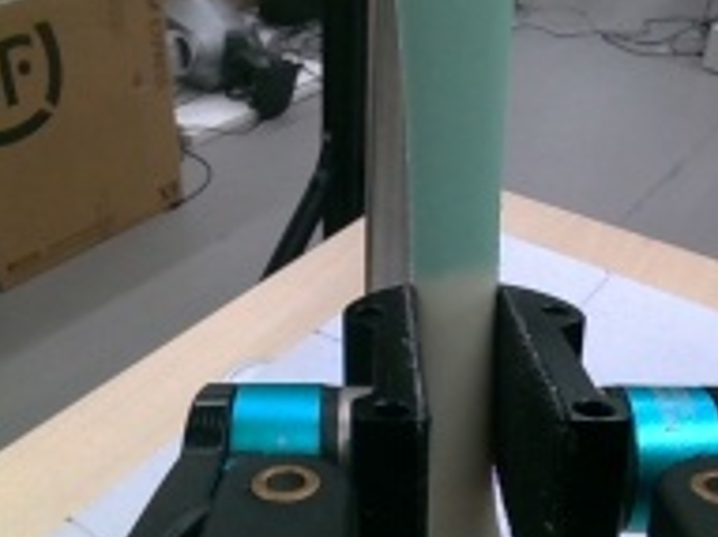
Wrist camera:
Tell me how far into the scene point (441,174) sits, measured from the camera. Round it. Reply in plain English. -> Along the camera's viewing axis, point (441,174) is 9 centimetres out.
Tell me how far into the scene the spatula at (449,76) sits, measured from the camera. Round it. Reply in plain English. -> Along the camera's viewing axis, the spatula at (449,76) is 9 centimetres out.
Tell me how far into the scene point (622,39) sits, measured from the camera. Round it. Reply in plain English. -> Along the camera's viewing axis, point (622,39) is 337 centimetres out.
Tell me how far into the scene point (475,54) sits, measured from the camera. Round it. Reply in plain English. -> Along the camera's viewing axis, point (475,54) is 9 centimetres out.
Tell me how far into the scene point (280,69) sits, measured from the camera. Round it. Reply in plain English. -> Along the camera's viewing axis, point (280,69) is 250 centimetres out.
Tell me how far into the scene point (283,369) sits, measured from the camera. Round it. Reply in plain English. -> Along the camera's viewing axis, point (283,369) is 52 centimetres out.
